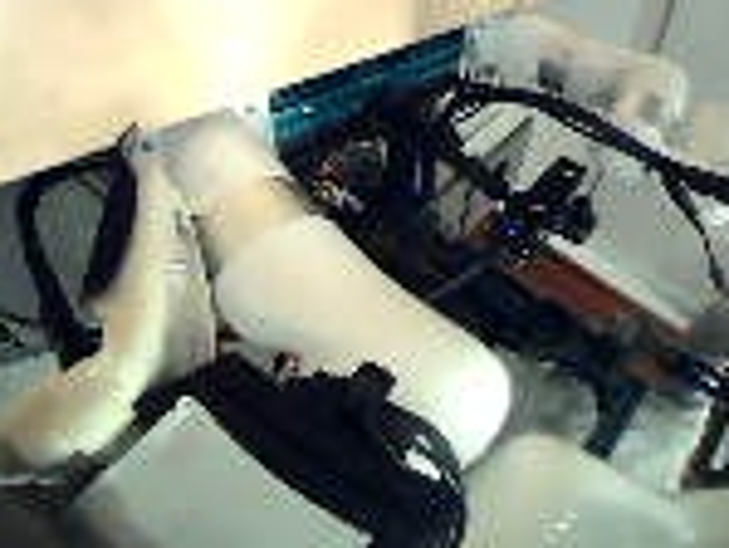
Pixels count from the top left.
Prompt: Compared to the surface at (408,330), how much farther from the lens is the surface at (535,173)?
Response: 135.5 centimetres.

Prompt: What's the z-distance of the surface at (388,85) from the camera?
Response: 43.6 centimetres.

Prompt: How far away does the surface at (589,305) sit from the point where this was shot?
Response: 152.1 centimetres.

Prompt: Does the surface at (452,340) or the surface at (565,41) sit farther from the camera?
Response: The surface at (565,41).

